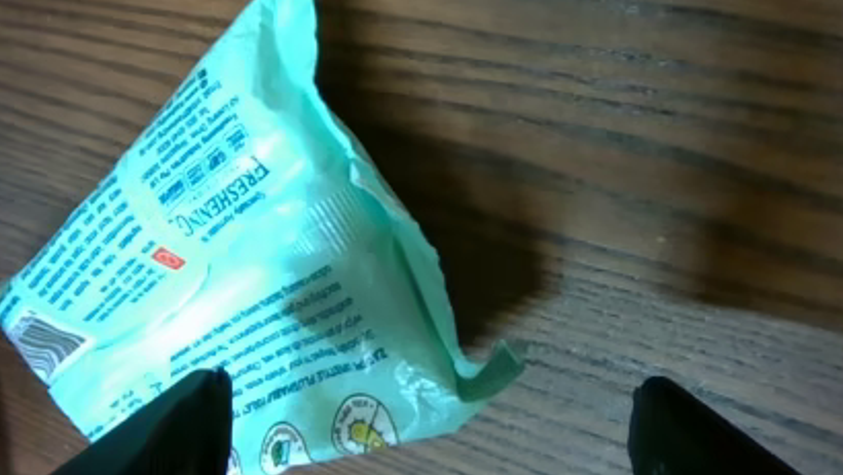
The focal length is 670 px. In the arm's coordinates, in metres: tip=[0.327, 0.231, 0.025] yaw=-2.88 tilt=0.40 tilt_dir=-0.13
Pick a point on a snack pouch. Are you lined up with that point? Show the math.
Snack pouch: at (239, 260)
Spot straight below the gripper: (455, 375)
Offset right in the picture: about -0.041 m
Offset up in the picture: about 0.011 m
Picture right, in the arm's axes = (cos(yaw), sin(yaw)) = (cos(-2.88), sin(-2.88)) = (-0.966, -0.259)
Picture up, in the arm's axes = (-sin(yaw), cos(yaw)) = (0.259, -0.966)
Move = offset right * picture right + offset up * picture up = -0.041 * (-0.966, -0.259) + 0.011 * (0.259, -0.966) = (0.042, 0.000) m
New position = tip + move = (0.327, 0.231) + (0.042, 0.000) = (0.369, 0.231) m
Distance to move = sqrt(0.042^2 + 0.000^2) = 0.042 m
Lined up (within 0.02 m)? 0.042 >= 0.02, so no
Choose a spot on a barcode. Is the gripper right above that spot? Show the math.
Barcode: at (46, 344)
Spot straight below the gripper: (455, 375)
Offset right in the picture: about -0.095 m
Offset up in the picture: about -0.018 m (measured parallel to the ground, though from here the point appears above the landing spot)
Picture right, in the arm's axes = (cos(yaw), sin(yaw)) = (cos(-2.88), sin(-2.88)) = (-0.966, -0.259)
Picture up, in the arm's axes = (-sin(yaw), cos(yaw)) = (0.259, -0.966)
Move = offset right * picture right + offset up * picture up = -0.095 * (-0.966, -0.259) + (-0.018) * (0.259, -0.966) = (0.087, 0.042) m
New position = tip + move = (0.327, 0.231) + (0.087, 0.042) = (0.414, 0.273) m
Distance to move = sqrt(0.087^2 + 0.042^2) = 0.097 m
Lined up (within 0.02 m)? 0.097 >= 0.02, so no
